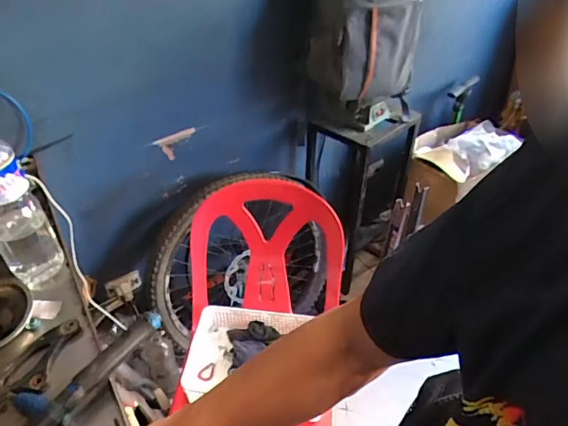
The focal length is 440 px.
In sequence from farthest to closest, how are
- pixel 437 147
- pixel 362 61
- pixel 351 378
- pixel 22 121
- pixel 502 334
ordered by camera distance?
pixel 437 147 > pixel 362 61 > pixel 22 121 > pixel 351 378 > pixel 502 334

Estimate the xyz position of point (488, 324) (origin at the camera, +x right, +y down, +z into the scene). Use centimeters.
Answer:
(12.3, 6.8, 27.8)

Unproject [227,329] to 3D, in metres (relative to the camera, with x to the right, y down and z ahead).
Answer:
(-0.155, 0.318, 1.191)

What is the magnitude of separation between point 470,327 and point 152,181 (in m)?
1.209

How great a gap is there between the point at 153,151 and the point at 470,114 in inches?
50.86

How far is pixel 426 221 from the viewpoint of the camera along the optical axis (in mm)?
1573

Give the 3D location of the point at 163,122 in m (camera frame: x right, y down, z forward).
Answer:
(-0.329, -0.247, 1.182)

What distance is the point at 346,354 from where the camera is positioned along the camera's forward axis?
0.429 meters

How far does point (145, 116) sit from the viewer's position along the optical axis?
112.4cm

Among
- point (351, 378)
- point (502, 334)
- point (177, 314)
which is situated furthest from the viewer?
point (177, 314)

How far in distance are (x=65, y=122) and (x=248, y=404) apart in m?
0.908

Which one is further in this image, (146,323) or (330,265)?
(330,265)

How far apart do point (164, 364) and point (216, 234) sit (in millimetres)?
443

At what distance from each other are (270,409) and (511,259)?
275 mm

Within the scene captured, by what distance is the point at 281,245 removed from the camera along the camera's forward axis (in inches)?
47.10

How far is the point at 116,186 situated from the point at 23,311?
2.156 ft

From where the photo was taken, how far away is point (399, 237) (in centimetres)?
151.0

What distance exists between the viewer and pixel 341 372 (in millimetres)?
430

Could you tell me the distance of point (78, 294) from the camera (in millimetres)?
725

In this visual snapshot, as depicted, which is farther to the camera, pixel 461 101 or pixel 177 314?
pixel 461 101

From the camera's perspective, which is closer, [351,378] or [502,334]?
[502,334]

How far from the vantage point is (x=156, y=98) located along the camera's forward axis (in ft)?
3.429

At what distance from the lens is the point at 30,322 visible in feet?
2.285
